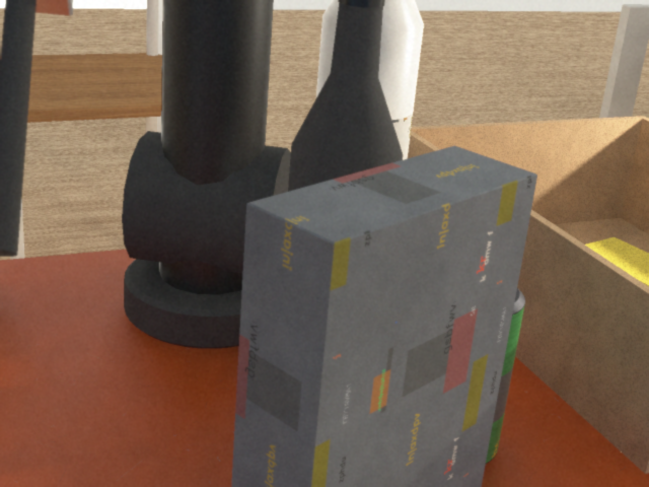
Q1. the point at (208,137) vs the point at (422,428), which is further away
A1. the point at (208,137)

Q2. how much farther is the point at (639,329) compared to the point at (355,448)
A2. 16.7 cm

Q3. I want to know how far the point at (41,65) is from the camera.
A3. 212.9 cm

